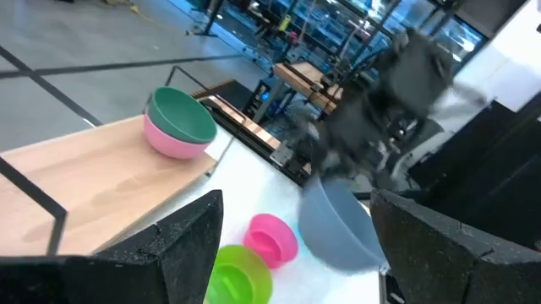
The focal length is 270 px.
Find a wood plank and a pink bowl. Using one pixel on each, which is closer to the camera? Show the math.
Wood plank: pixel (96, 168), depth ≈ 45.3 cm
Pink bowl: pixel (269, 236), depth ≈ 60.9 cm
Compare the depths: 45.3 < 60.9
Closer: wood plank
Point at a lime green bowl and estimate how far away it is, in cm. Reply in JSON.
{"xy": [241, 279], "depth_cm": 49.2}
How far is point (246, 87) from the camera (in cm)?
375.5
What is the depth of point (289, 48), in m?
4.318
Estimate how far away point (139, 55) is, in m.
2.767
